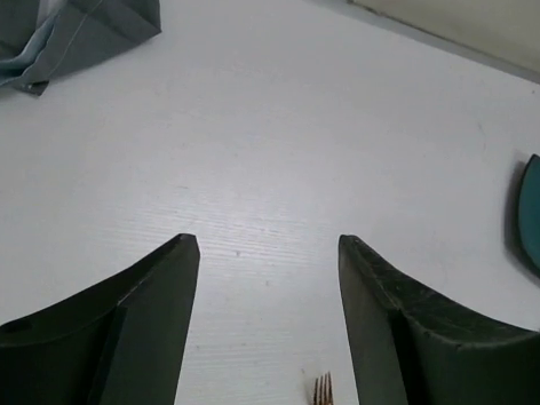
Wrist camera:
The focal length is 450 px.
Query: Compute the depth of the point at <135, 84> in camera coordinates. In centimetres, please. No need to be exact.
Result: 43 centimetres
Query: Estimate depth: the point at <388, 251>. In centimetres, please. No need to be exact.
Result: 51 centimetres
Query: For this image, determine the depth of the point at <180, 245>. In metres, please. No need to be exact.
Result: 0.13 metres
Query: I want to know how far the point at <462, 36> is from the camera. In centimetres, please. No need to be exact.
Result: 69 centimetres
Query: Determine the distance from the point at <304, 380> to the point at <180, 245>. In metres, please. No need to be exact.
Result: 0.34 metres
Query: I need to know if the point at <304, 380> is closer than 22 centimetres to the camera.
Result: no
